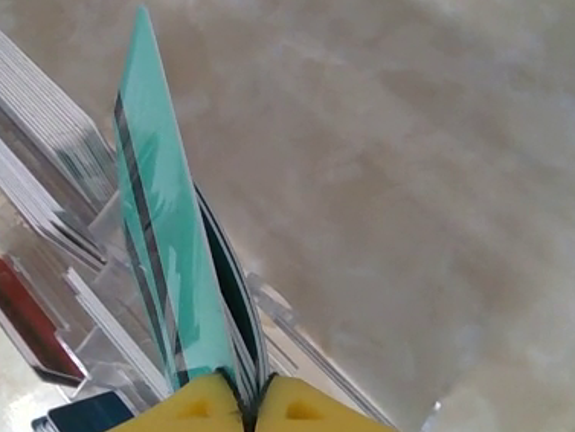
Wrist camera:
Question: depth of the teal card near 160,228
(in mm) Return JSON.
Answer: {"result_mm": 114}

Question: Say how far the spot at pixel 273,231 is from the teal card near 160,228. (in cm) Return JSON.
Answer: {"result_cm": 14.1}

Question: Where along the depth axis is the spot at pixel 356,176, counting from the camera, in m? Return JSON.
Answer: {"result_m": 0.248}

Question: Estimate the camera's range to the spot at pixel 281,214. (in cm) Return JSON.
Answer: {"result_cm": 25.4}

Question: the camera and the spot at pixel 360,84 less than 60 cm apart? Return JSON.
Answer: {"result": true}

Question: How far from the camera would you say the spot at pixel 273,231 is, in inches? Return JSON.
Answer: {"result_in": 10.0}

